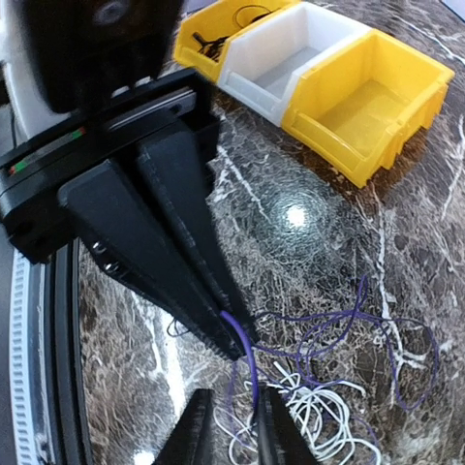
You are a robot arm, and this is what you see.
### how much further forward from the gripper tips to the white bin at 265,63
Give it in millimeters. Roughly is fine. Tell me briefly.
About 431 millimetres, forward only.

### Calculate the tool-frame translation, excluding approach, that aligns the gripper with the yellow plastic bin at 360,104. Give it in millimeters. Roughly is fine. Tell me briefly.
Just 162 millimetres right and 71 millimetres up.

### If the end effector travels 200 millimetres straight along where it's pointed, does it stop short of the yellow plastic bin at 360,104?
Yep.

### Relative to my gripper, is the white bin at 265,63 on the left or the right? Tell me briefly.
From what I can see, right.

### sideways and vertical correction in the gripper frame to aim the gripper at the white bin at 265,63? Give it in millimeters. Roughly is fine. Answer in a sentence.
It's 43 millimetres right and 120 millimetres up in the gripper's frame.

